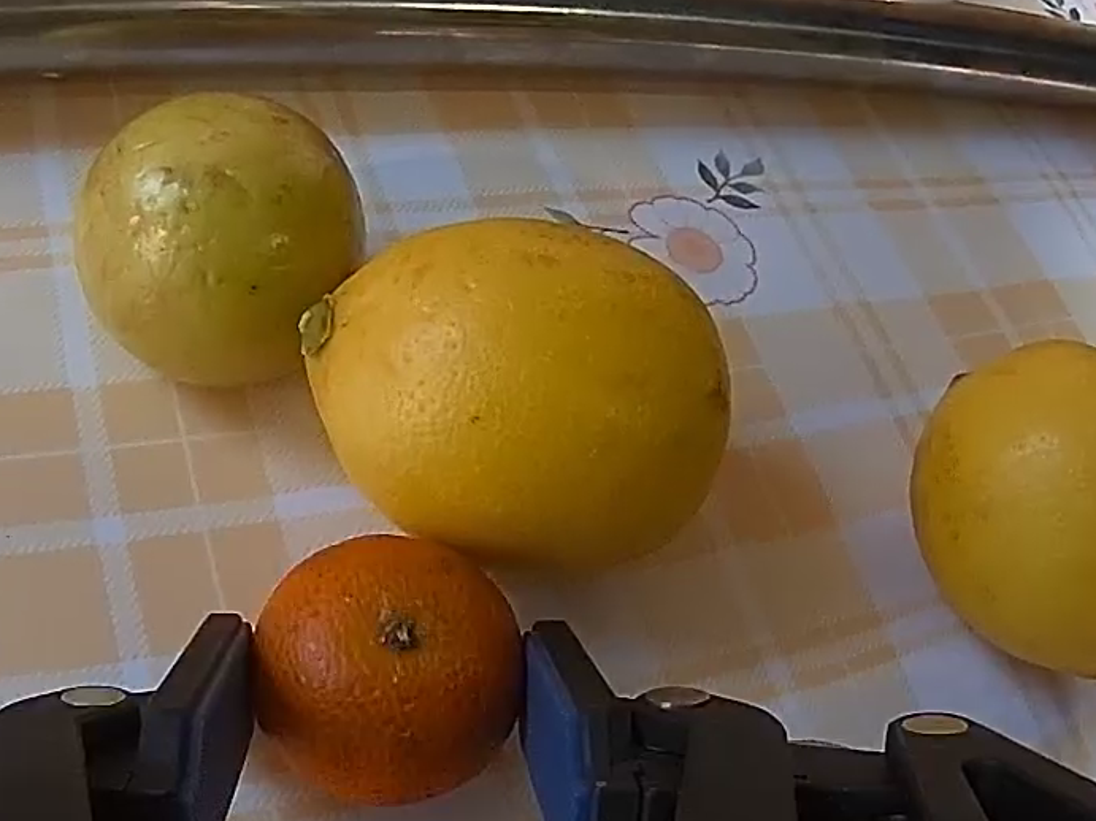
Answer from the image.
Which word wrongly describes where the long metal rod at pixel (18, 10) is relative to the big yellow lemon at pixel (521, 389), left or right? right
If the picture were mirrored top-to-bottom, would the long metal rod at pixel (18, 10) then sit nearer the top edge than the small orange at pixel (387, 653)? no
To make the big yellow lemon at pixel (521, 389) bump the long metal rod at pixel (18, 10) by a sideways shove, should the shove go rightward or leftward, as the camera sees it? leftward
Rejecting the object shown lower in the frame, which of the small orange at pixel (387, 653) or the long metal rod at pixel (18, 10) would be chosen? the long metal rod
